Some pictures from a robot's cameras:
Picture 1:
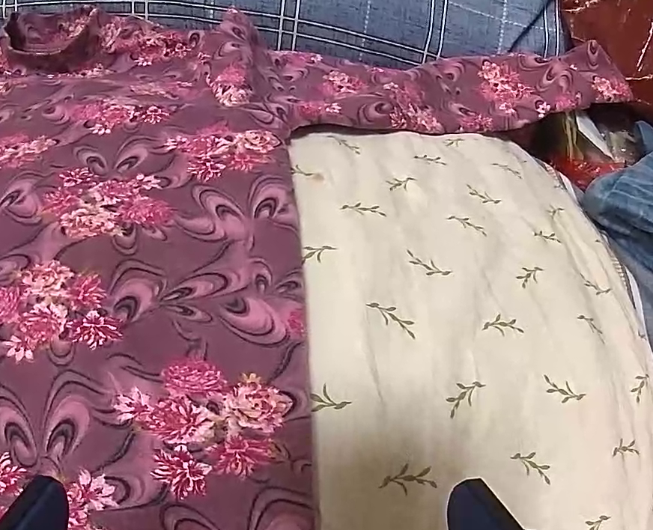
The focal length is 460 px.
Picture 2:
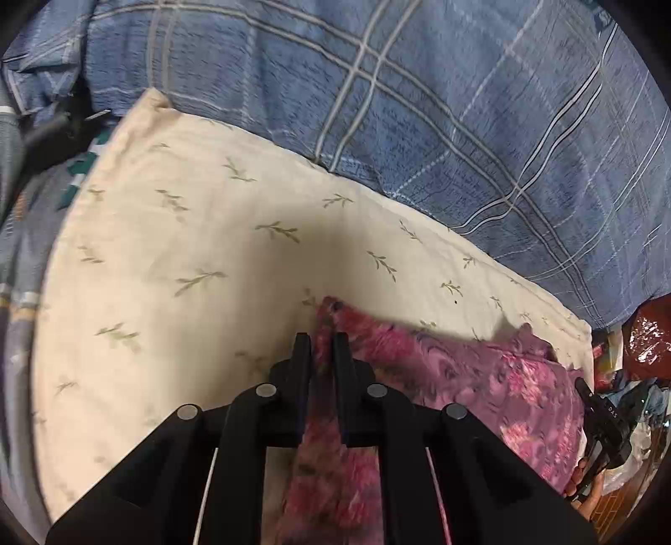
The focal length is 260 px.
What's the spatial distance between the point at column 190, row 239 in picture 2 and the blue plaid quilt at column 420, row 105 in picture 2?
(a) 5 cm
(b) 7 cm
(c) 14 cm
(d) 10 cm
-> (c) 14 cm
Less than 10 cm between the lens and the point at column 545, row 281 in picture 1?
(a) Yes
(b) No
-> (b) No
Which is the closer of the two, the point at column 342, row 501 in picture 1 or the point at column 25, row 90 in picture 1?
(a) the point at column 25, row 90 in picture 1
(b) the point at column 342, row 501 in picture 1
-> (b) the point at column 342, row 501 in picture 1
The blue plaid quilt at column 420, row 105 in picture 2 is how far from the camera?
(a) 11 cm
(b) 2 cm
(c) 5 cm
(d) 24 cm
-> (a) 11 cm
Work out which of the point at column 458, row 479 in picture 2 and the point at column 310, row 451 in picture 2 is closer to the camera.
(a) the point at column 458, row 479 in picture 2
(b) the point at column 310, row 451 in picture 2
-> (a) the point at column 458, row 479 in picture 2
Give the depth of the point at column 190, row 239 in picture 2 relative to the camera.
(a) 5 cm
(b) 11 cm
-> (b) 11 cm
